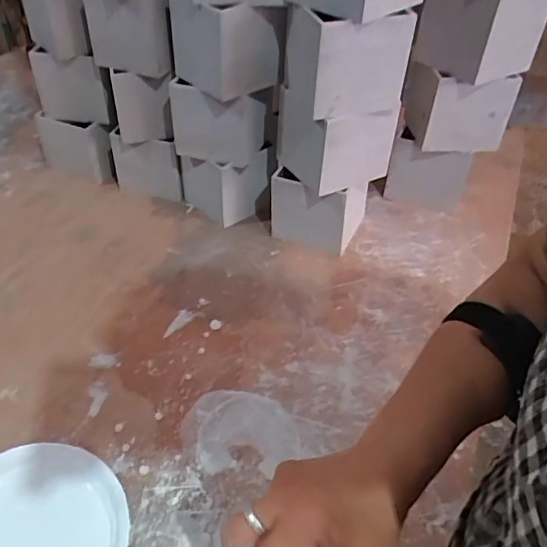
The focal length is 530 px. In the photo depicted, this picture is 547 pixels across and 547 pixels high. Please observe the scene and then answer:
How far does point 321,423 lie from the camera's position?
576 mm

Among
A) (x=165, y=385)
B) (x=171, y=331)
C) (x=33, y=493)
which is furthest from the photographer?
(x=171, y=331)

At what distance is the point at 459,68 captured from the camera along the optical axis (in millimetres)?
701

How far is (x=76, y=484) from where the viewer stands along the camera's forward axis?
0.467m

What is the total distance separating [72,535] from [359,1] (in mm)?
564

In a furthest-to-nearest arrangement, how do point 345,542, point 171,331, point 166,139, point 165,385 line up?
point 166,139
point 171,331
point 165,385
point 345,542

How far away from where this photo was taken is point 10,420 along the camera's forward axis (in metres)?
0.561

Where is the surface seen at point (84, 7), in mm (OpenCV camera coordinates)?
(-282, -398, 783)

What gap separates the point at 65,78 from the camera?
2.712 feet

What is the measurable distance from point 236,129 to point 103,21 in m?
0.241

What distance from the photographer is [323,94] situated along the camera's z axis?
603 mm

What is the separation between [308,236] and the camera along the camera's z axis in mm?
769

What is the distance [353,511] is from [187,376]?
1.121 ft

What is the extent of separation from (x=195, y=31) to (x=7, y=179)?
47.4 cm

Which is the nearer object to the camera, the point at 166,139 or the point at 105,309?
the point at 105,309

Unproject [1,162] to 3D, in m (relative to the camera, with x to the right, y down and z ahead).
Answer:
(-0.505, -0.206, 0.963)

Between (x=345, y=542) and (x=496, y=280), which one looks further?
(x=496, y=280)

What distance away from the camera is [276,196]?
2.450 ft

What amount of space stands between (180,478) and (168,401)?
9.1 centimetres

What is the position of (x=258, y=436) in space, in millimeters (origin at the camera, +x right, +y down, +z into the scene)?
(-16, 173, 567)

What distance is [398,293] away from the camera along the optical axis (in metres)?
0.720

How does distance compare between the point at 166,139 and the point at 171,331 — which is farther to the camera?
the point at 166,139

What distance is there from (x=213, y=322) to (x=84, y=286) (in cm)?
20.0
